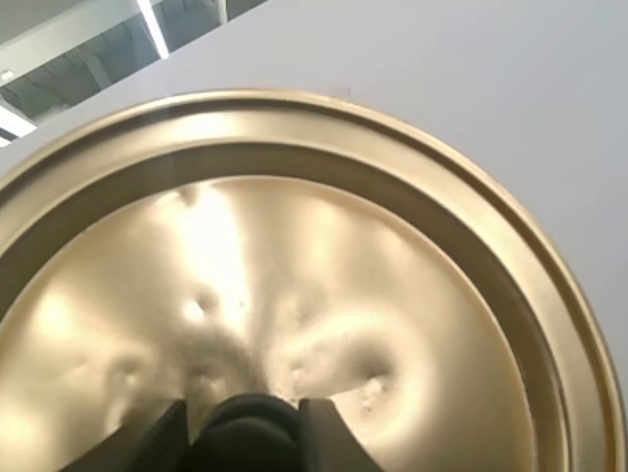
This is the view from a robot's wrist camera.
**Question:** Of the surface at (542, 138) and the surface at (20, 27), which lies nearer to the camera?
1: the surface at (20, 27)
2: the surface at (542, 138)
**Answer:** 2

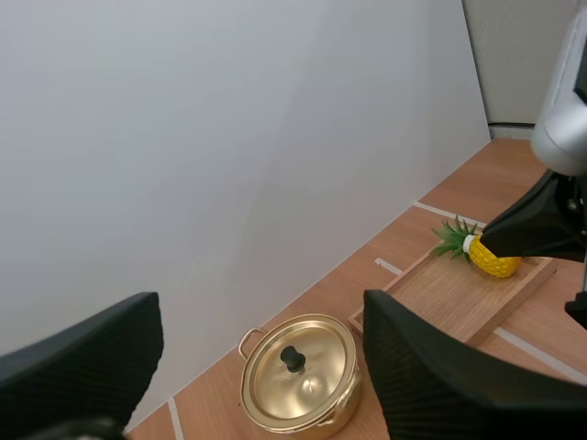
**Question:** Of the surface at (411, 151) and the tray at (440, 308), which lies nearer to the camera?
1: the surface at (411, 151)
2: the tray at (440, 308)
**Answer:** 2

